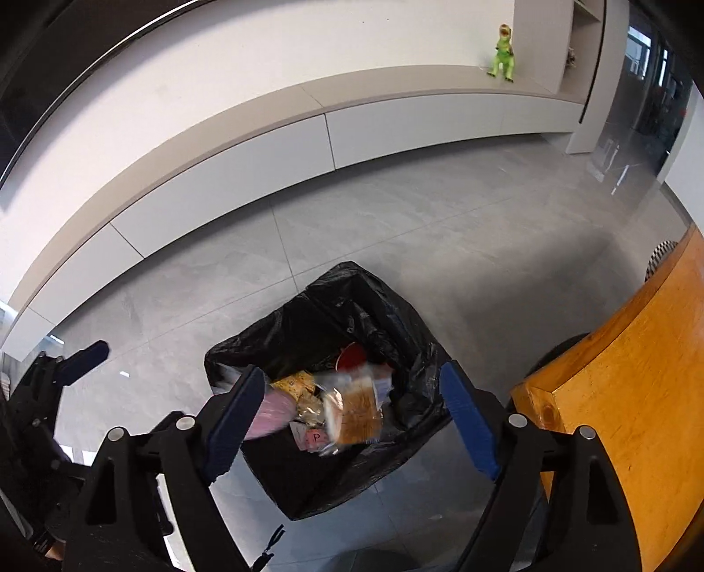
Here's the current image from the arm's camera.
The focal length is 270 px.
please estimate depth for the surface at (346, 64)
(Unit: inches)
about 24.1 inches

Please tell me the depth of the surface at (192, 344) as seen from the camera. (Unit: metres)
about 0.658 metres

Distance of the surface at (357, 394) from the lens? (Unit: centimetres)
about 49.2 centimetres

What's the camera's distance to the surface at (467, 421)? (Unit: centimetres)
about 8.3 centimetres

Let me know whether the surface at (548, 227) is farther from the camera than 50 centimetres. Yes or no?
yes

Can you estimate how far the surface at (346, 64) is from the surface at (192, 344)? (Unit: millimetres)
about 963 millimetres

